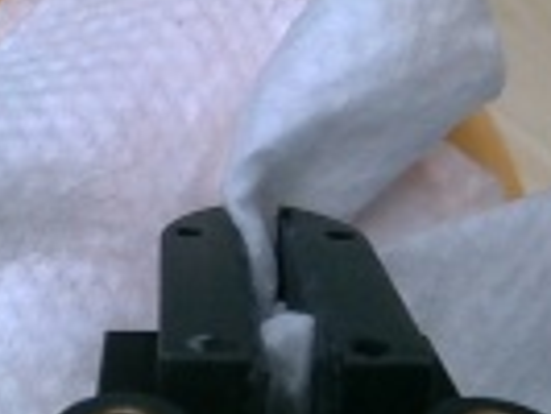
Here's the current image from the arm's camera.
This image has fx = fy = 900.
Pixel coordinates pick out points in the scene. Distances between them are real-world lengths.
Q: How far would I have to move to get from pixel <258, 6> to pixel <80, 213> in a straight line?
A: 3.9 cm
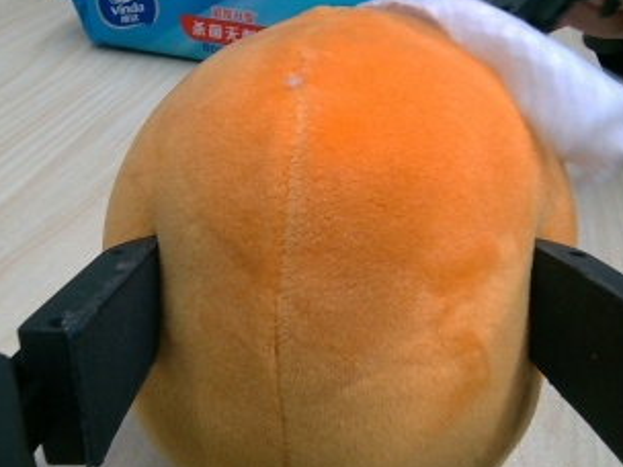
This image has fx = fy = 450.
Q: How far would I have to move to get from pixel <347, 279> to pixel <378, 394> in a straight line?
A: 1.7 cm
